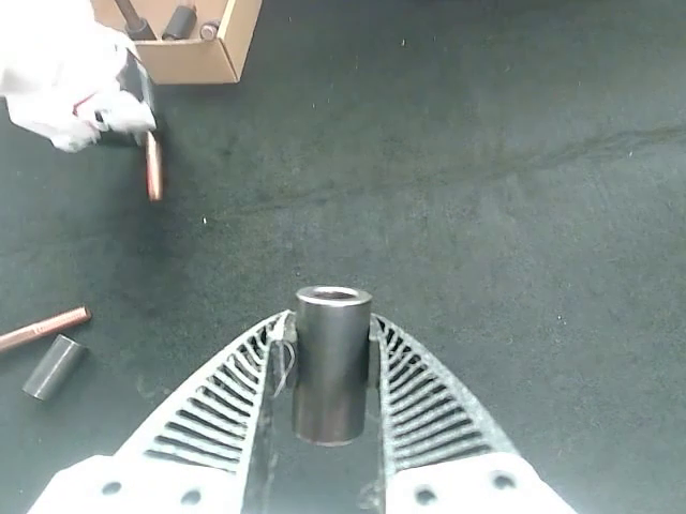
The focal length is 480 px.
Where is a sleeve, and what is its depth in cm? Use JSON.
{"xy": [330, 375], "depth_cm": 12.4}
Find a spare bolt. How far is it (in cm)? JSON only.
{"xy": [43, 327], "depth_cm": 28.1}
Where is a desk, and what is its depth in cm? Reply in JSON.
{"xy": [515, 193], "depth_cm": 29.8}
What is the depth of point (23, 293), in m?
0.307
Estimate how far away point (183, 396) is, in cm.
9.7
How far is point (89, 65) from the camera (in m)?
0.255
